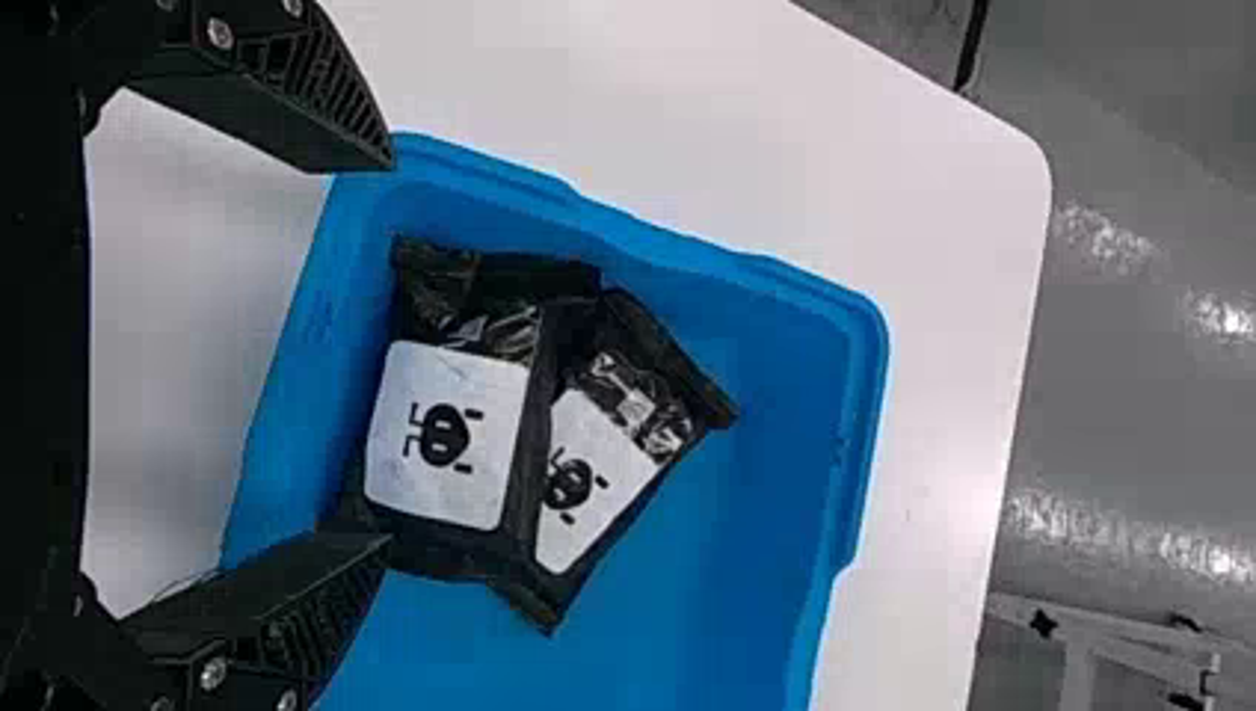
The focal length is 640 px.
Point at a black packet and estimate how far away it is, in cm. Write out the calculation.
Position in the image: (490, 309)
Endpoints: (419, 572), (499, 256)
Span in the image = sqrt((499 - 419)^2 + (572 - 256)^2) = 326 px
Actual span ≈ 13.3 cm
Depth = focal length * actual span / span in the image = 640 * 13.3 / 326 = 26.1 cm
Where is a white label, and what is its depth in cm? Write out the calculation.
Position in the image: (445, 416)
Endpoints: (426, 515), (461, 353)
Span in the image = sqrt((461 - 426)^2 + (515 - 353)^2) = 166 px
Actual span ≈ 6.3 cm
Depth = focal length * actual span / span in the image = 640 * 6.3 / 166 = 24.3 cm
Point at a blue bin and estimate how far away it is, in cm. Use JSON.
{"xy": [694, 620], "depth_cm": 33.0}
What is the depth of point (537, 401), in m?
0.250
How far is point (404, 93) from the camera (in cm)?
29.4
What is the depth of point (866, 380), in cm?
29.1
